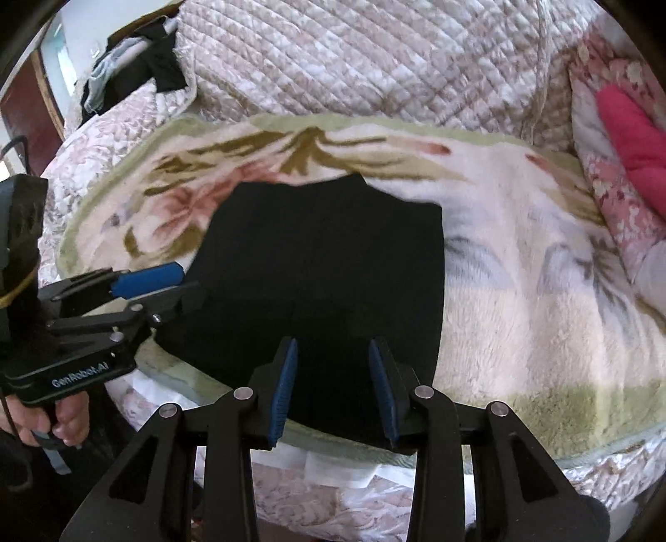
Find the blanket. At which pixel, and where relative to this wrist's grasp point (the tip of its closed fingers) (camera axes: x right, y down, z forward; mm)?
(520, 292), offset (150, -26, 35)

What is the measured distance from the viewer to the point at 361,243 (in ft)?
0.627

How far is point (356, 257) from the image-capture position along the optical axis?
18.5 cm

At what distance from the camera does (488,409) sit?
2.56 inches

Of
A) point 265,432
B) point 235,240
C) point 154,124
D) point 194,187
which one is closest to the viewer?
point 265,432

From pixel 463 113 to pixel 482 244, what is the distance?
0.315 meters

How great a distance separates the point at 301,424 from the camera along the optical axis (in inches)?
5.32

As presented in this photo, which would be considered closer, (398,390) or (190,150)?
(398,390)

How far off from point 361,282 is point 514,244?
0.511ft

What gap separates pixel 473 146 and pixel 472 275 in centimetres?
25.6

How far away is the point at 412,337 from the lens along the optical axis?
0.151 m

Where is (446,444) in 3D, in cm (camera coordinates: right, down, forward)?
(3.1, 4.4, 5.3)

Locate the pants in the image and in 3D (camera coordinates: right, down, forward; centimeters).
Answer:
(324,250), at (-0.5, -2.1, 19.0)

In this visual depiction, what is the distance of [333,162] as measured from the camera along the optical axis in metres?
0.310

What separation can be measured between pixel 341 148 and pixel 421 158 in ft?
0.369

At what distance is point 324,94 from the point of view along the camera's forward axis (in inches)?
15.38

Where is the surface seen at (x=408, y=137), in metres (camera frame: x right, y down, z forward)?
(0.113, -0.205, 0.319)

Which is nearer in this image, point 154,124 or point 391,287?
point 391,287

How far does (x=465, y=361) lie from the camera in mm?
141
